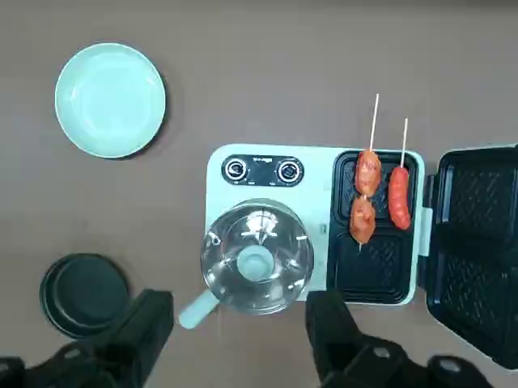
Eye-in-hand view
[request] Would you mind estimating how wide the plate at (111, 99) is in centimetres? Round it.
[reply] 20 centimetres.
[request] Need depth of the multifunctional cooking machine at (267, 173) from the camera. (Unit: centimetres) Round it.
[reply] 51 centimetres.
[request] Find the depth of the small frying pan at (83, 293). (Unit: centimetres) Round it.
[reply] 59 centimetres.
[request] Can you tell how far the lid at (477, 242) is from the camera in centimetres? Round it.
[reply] 40 centimetres.
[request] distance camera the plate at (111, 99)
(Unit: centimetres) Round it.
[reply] 56 centimetres.
